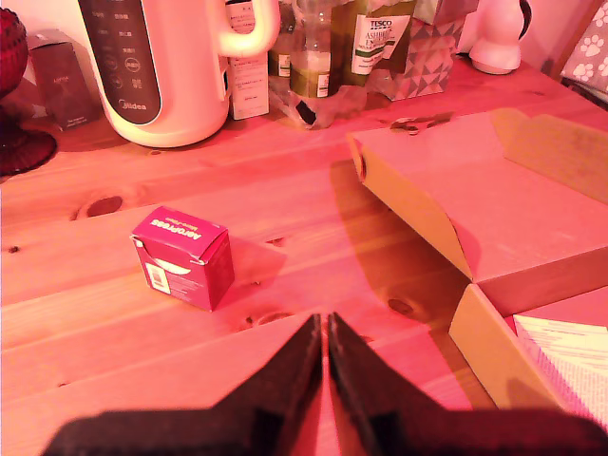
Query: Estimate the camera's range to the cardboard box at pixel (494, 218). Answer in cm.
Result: 40.6
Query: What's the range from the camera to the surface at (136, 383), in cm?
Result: 32.4
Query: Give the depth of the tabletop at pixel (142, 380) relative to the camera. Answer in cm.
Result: 32.6
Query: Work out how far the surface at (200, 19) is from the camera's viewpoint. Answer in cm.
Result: 45.0
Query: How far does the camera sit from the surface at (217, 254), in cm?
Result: 34.1
